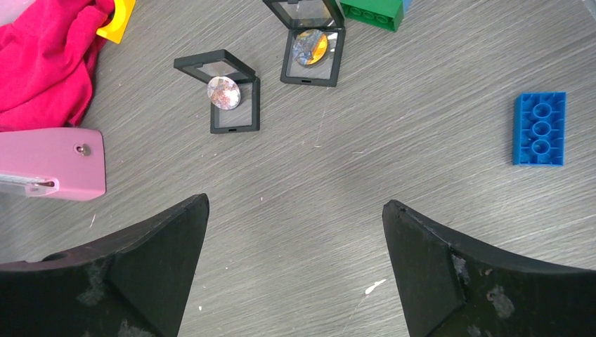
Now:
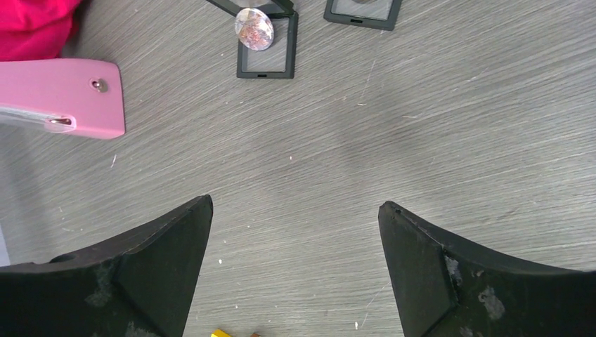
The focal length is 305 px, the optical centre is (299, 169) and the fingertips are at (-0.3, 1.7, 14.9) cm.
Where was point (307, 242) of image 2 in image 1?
[282, 275]
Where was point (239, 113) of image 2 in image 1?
[213, 164]
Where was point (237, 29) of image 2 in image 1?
[209, 93]
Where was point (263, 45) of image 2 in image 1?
[232, 105]
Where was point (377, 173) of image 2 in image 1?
[337, 203]
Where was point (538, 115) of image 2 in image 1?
[453, 141]
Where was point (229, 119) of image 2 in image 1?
[205, 170]
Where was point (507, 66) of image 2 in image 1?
[424, 106]
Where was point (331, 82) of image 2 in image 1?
[291, 130]
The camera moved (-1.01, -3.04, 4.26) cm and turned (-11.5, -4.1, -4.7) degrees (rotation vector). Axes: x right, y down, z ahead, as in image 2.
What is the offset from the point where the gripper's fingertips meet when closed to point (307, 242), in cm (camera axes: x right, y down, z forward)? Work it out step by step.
Match in image 1: (282, 275)
Lens distortion: small
Corrected for the turn = (282, 275) rotated by (11.5, 4.1, 4.7) degrees = (298, 209)
Shift in y = 209 - 242 = -33 px
Pixels from centre = 209 - 169 = 40 px
Depth = (focal length * move down - pixels from centre * move ahead) / shift = (305 * (-3.04) - 40 * 4.26) / (-33) = (-927.2 - 170.4) / (-33) = -1097.6 / (-33) = 33.3 cm
Right of the camera = (x - centre x) * depth / focal length = (307 - 299) * 33.3 / 305 = 0.9 cm
Down from the camera = (y - centre y) * depth / focal length = (242 - 169) * 33.3 / 305 = 8.0 cm
Offset = (right, down, depth) - fingertips = (0.9, 8.0, 33.3) - (-0.3, 1.7, 14.9) = (1.2, 6.3, 18.4) cm
Between the fingers? no
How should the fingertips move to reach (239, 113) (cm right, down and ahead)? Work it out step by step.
Match in image 1: (213, 164)
Lens distortion: small
Corrected for the turn = (213, 164) rotated by (11.5, 4.1, 4.7) degrees = (238, 96)
Shift in y = 96 - 113 = -17 px
Pixels from centre = 96 - 169 = -73 px
Depth = (focal length * move down - pixels from centre * move ahead) / shift = (305 * (-3.04) - (-73) * 4.26) / (-17) = (-927.2 - (-310.98)) / (-17) = -616.22 / (-17) = 36.2 cm
Right of the camera = (x - centre x) * depth / focal length = (239 - 299) * 36.2 / 305 = -7.1 cm
Down from the camera = (y - centre y) * depth / focal length = (113 - 169) * 36.2 / 305 = -6.6 cm
Offset = (right, down, depth) - fingertips = (-7.1, -6.6, 36.2) - (-0.3, 1.7, 14.9) = (-6.8, -8.3, 21.3) cm
Between the fingers? no
